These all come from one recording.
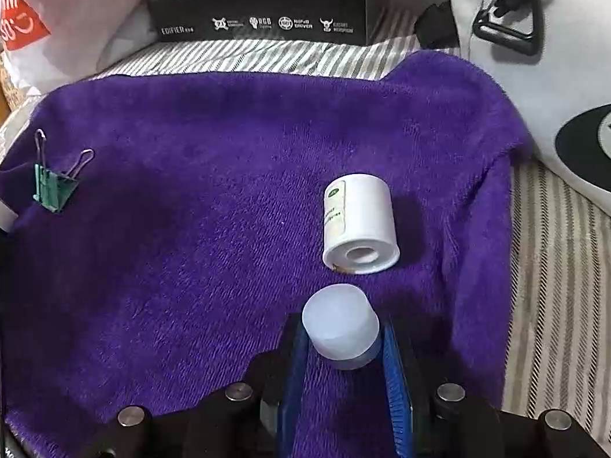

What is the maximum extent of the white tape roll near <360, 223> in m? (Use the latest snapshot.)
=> 0.041 m
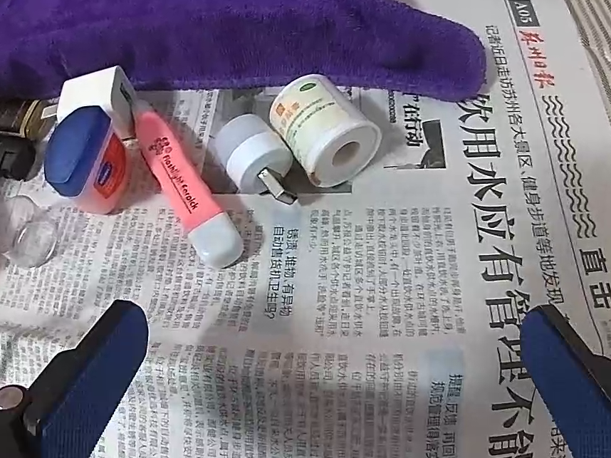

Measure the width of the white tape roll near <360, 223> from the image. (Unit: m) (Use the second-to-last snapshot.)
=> 0.027 m
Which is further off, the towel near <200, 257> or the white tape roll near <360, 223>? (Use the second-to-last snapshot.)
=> the towel
